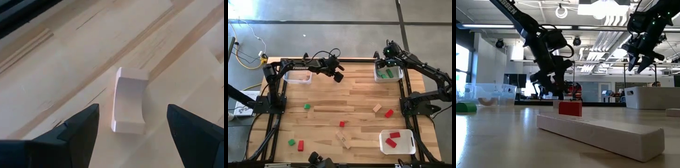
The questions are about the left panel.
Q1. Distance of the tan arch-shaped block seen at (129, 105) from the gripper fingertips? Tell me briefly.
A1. Close to 0.06 metres.

